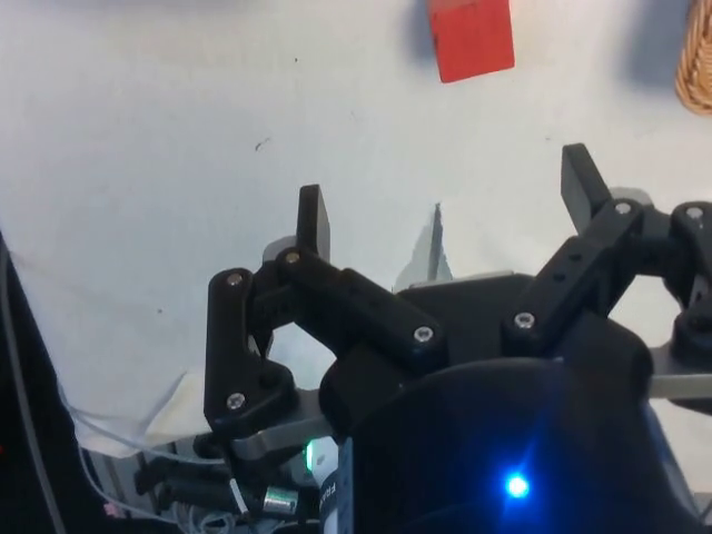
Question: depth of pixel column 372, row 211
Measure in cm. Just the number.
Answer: 57.6

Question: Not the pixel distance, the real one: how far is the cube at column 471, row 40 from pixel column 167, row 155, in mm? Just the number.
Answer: 256

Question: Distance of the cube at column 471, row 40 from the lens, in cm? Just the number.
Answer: 42.8

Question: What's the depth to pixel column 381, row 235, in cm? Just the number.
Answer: 59.3

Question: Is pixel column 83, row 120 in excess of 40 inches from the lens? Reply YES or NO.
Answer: NO

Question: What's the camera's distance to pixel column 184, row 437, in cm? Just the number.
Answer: 78.4

